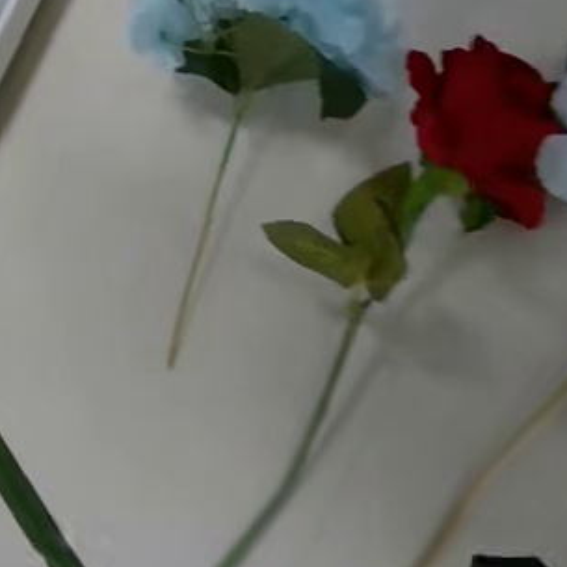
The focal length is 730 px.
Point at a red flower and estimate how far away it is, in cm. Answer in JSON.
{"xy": [487, 116], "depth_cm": 31.2}
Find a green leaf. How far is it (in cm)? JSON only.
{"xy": [311, 248], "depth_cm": 36.9}
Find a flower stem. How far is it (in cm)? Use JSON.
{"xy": [357, 311], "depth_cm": 38.7}
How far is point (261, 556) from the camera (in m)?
0.386
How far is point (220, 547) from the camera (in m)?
0.402
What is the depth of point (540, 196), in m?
0.329
